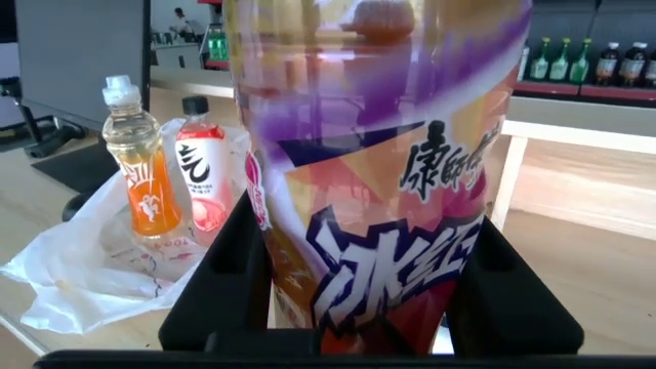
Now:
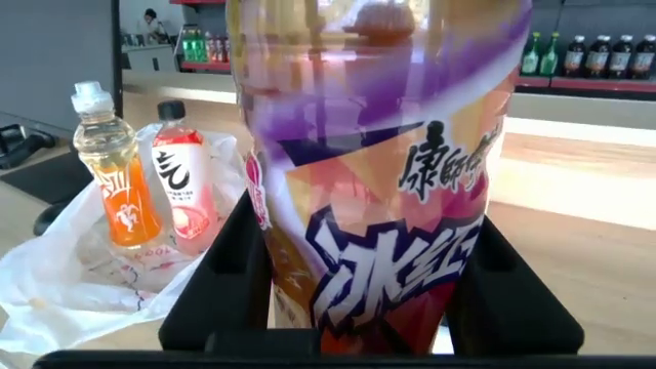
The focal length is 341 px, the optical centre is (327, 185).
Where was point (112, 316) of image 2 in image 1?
[131, 301]
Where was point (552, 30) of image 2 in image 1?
[585, 36]
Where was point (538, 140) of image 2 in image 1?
[563, 148]
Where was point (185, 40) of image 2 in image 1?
[210, 39]
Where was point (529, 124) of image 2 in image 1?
[554, 130]
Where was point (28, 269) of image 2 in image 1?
[55, 252]
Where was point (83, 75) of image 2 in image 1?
[114, 69]
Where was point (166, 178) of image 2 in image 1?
[187, 171]
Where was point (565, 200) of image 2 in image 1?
[590, 211]
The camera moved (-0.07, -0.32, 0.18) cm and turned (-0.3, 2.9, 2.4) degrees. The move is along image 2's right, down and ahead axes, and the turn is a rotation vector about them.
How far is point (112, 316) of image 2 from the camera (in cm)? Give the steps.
Match in image 1: (131, 301)
Lens distortion: small
Without the rotation = (131, 301) rotated by (0.3, -2.9, -2.4) degrees = (113, 311)
Shift in y = 311 - 316 = -5 px, too small to triangulate
Estimated depth ~ 34.7 cm
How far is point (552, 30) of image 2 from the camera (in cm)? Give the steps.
Match in image 1: (585, 36)
Lens distortion: small
Without the rotation = (585, 36) rotated by (0.3, -2.9, -2.4) degrees = (553, 29)
Shift in x = 553 - 552 = 1 px, too small to triangulate
Estimated depth ~ 166.4 cm
